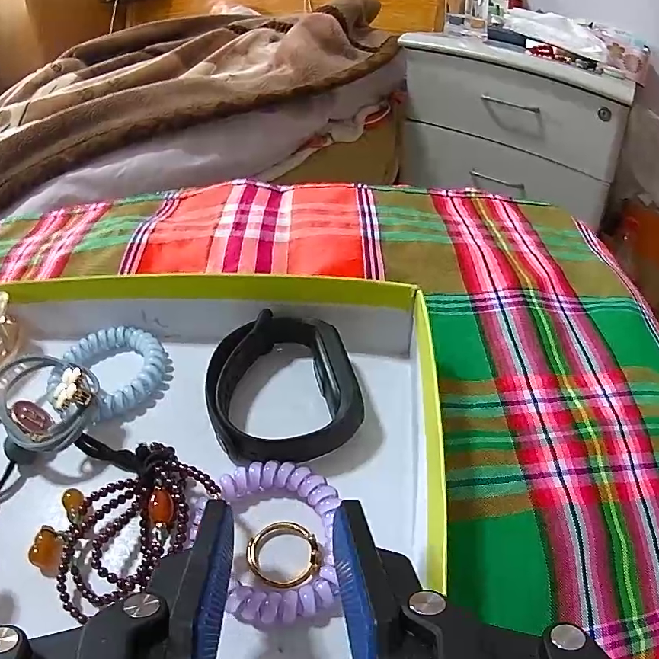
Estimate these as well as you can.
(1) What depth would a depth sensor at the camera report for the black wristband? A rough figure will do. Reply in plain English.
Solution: Its depth is about 18cm.
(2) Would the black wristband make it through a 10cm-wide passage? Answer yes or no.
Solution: Yes.
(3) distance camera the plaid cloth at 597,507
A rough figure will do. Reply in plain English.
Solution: The plaid cloth at 597,507 sits about 14cm away.
